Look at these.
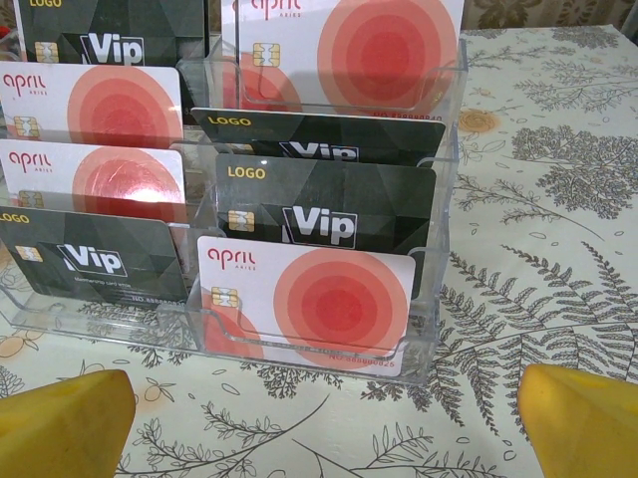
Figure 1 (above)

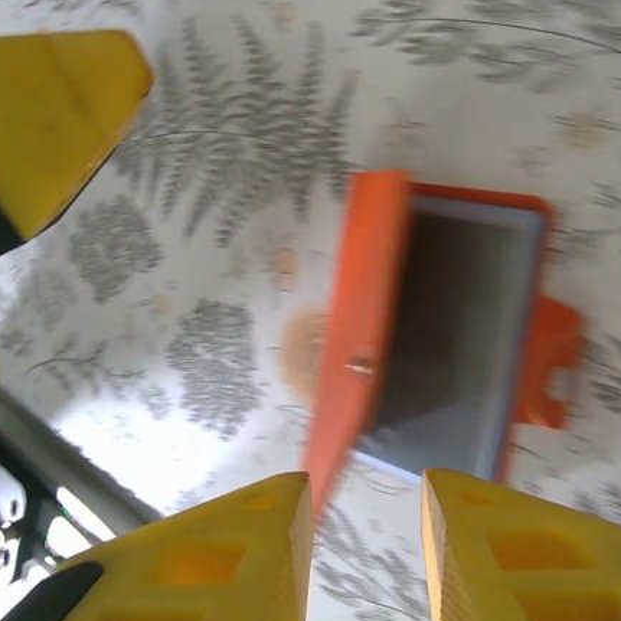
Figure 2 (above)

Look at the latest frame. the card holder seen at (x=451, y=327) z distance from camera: 7 inches.
